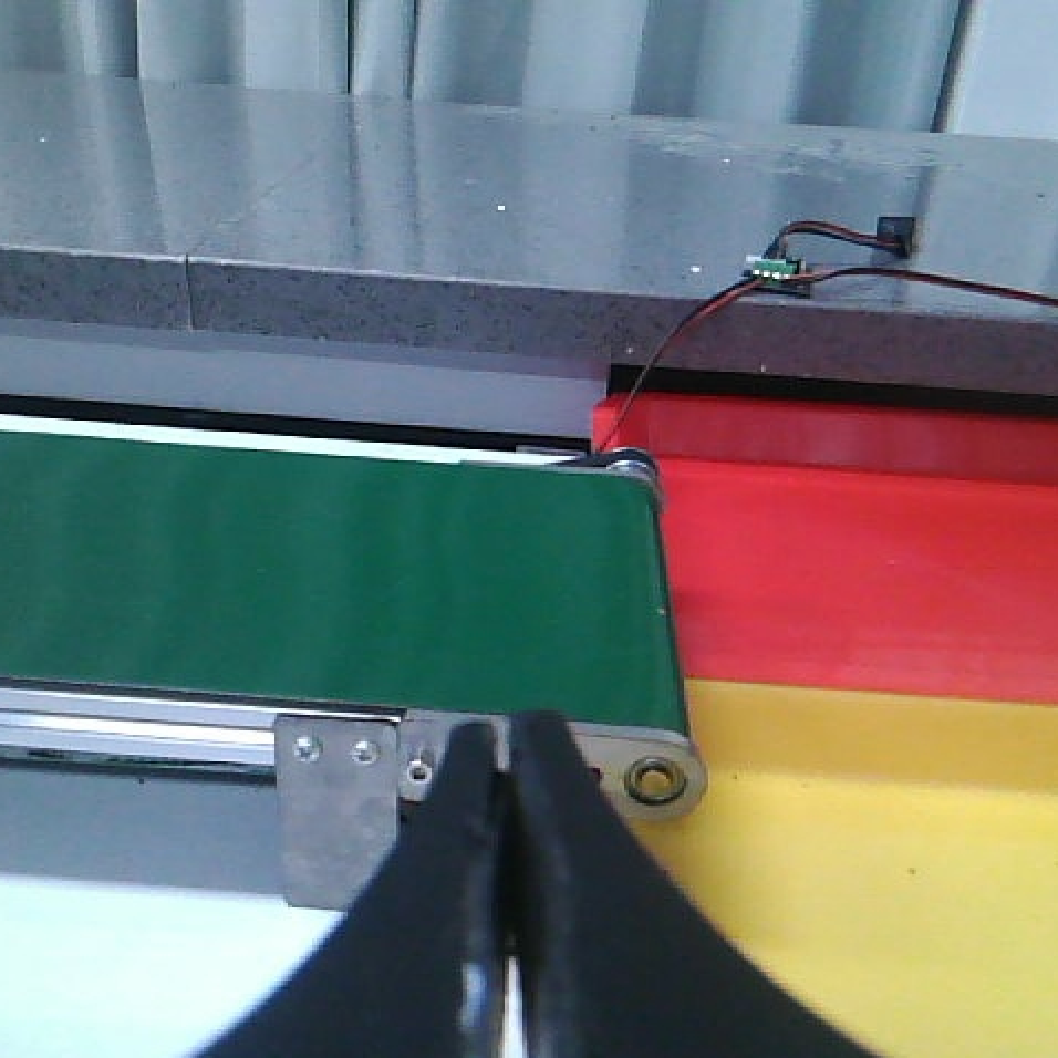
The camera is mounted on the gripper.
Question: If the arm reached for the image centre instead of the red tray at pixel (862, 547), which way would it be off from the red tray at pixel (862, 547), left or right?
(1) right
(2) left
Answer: 2

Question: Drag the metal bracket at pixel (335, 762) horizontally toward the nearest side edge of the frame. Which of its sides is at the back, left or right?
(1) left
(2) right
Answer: 2

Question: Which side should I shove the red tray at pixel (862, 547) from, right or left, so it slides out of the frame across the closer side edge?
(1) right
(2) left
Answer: 2

